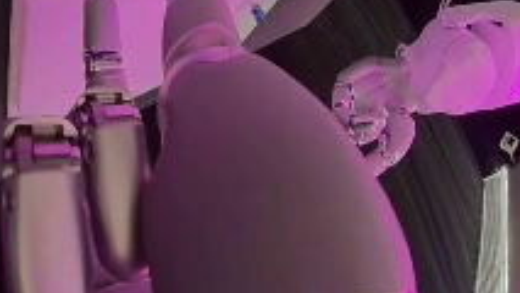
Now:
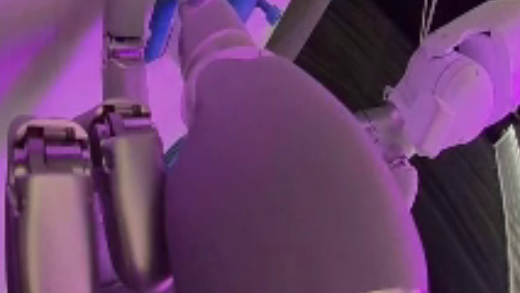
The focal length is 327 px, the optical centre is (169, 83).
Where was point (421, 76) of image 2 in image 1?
[433, 39]
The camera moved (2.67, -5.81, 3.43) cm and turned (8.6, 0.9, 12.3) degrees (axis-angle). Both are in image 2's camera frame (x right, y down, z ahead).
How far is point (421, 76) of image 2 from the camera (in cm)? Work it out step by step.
Same point in image 1: (433, 39)
Lens distortion: too large to triangulate
Depth ≈ 31.7 cm
